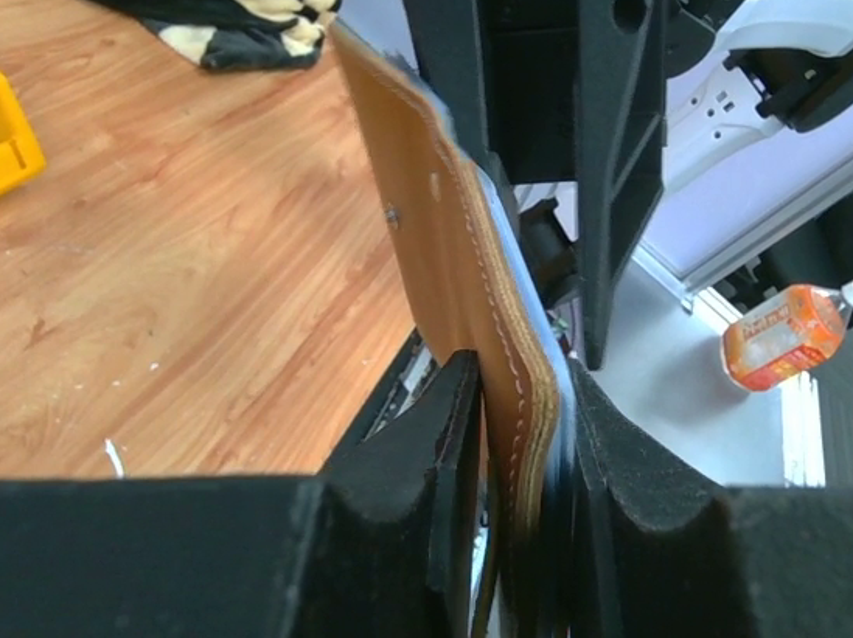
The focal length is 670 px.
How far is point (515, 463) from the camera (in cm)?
11.1
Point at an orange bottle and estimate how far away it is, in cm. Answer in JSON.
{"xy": [783, 339], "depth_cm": 85.7}
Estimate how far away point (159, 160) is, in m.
0.55
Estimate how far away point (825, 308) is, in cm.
84.8
